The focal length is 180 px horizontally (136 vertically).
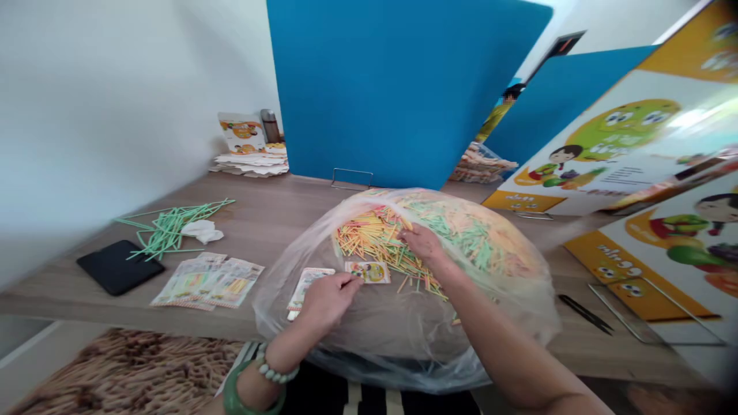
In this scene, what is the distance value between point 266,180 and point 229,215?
0.724 ft

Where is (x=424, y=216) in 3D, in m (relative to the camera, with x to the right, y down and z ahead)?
(0.172, 0.034, 0.506)

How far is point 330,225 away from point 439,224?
0.289 metres

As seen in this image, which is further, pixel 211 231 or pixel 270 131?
pixel 270 131

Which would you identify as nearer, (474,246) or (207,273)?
(207,273)

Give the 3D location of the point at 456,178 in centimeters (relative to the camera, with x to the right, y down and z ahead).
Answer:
(46.1, -19.0, 88.7)

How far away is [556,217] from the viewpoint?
30.20 inches

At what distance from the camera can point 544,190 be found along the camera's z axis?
0.635 m

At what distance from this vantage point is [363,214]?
20.34 inches

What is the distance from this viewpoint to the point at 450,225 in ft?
1.610

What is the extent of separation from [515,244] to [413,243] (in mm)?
382

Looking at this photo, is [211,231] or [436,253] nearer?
[436,253]

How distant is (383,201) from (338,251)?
0.227m

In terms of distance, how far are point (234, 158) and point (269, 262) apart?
549 mm

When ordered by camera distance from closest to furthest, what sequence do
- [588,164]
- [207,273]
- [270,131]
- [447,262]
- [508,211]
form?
[447,262]
[207,273]
[588,164]
[508,211]
[270,131]

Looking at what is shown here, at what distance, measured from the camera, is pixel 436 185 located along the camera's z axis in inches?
27.06

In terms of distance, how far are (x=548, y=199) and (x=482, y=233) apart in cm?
42.4

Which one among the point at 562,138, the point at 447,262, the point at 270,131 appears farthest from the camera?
the point at 270,131

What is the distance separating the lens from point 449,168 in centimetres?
64.3

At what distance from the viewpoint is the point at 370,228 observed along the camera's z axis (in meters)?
0.503

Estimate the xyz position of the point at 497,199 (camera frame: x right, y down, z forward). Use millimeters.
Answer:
(494, -35, 663)

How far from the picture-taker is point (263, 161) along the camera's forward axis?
0.687 m

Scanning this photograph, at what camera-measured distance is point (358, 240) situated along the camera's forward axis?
48.9 centimetres
